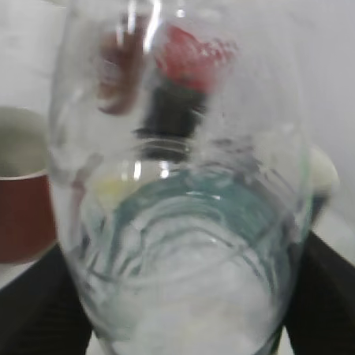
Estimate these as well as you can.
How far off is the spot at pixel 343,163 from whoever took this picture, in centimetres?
40.9cm
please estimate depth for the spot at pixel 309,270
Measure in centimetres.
9.0cm
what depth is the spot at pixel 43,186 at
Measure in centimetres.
26.7cm
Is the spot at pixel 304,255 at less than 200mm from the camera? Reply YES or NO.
YES
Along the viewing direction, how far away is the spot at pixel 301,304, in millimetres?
97mm
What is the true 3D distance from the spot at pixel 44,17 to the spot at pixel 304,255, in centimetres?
54.4cm
